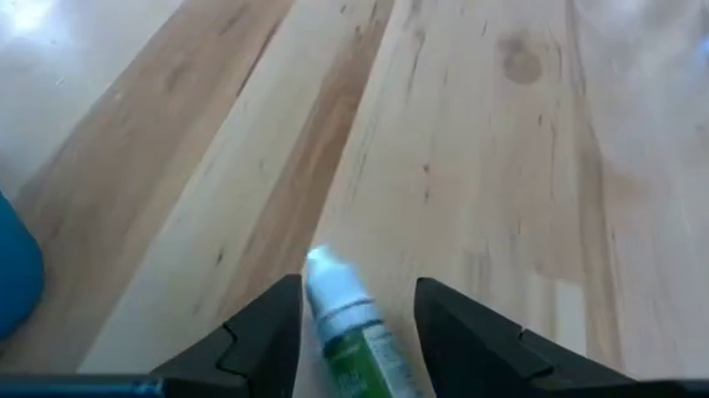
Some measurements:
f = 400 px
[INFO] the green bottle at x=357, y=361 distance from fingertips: 19 mm
